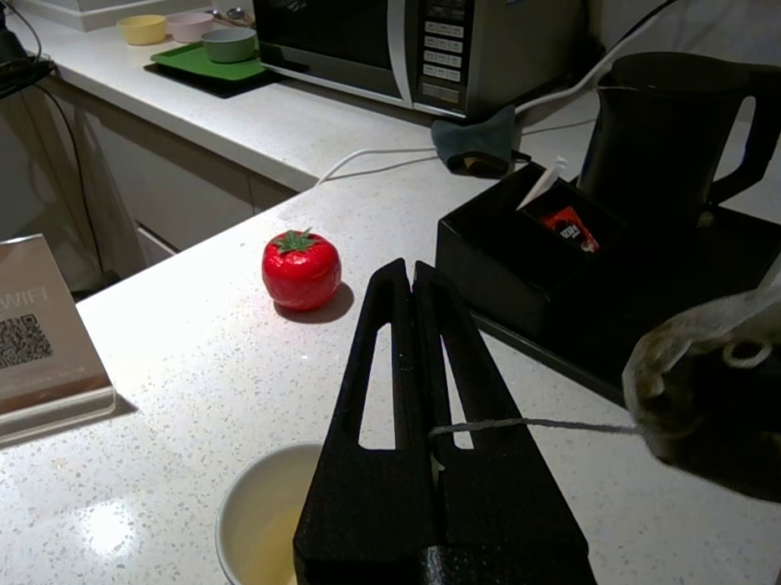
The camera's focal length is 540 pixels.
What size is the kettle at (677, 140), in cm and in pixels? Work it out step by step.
True size ≈ 17.7 cm
Endpoints: (596, 124), (769, 159)
Size in the image = √((769 − 596)² + (159 − 124)²) = 177 px
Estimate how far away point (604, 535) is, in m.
0.359
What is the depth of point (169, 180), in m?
1.148
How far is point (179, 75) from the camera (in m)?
1.101
